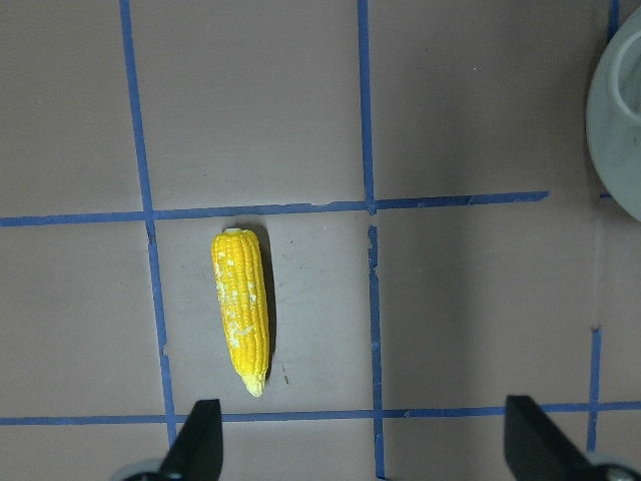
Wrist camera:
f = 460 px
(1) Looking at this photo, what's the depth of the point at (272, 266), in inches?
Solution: 19.9 inches, roughly.
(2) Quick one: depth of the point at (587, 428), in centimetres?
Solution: The point at (587, 428) sits about 52.0 centimetres away.
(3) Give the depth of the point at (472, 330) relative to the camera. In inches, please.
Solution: Depth: 20.0 inches.
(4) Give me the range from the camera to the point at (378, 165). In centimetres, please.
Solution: 48.1 centimetres from the camera.
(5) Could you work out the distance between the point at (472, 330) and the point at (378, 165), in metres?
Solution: The distance is about 0.206 metres.
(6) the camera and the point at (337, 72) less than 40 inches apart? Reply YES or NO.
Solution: YES
